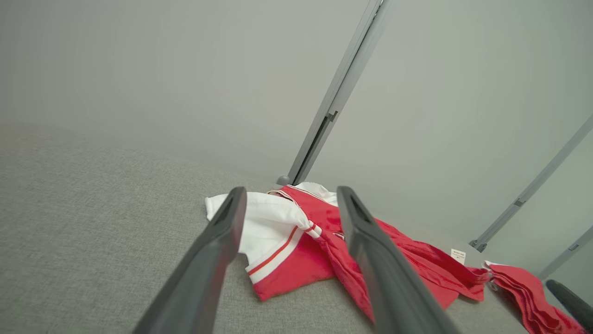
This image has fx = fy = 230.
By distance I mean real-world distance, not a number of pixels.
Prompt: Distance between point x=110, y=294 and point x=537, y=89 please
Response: 1239 mm

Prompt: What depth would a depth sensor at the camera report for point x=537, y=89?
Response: 760 mm

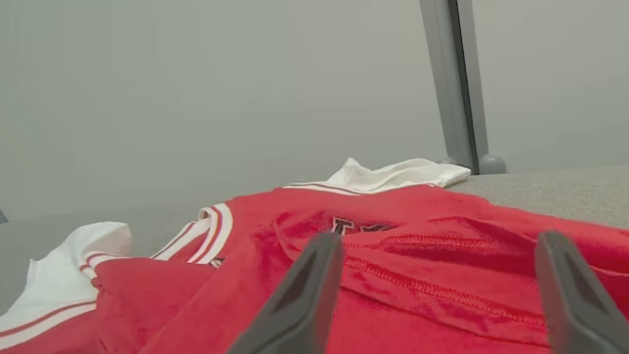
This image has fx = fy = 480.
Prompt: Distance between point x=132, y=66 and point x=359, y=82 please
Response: 366 mm

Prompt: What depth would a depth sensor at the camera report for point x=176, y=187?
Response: 922 mm

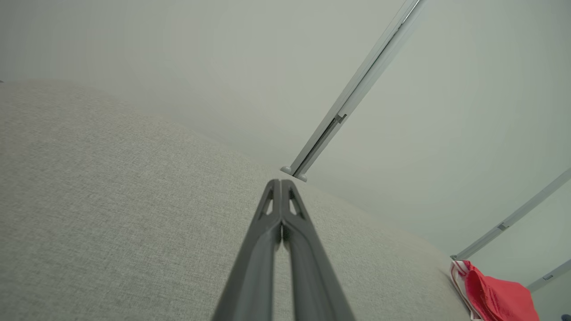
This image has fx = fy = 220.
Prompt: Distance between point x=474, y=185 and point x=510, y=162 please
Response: 162 mm

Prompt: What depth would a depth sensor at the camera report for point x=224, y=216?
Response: 253 mm

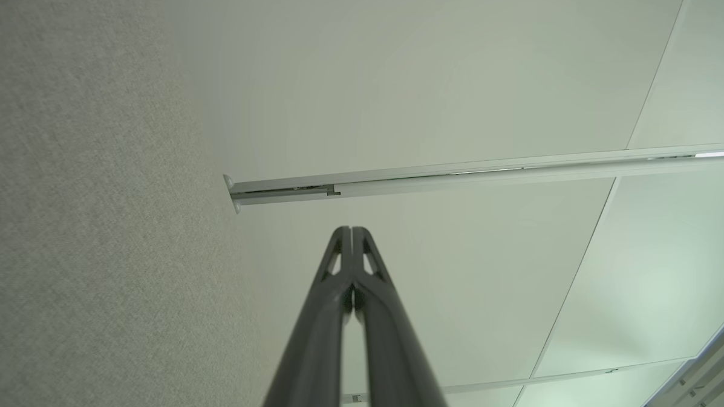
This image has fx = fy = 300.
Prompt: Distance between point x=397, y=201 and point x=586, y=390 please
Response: 1312 mm

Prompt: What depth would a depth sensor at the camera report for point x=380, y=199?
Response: 772 mm

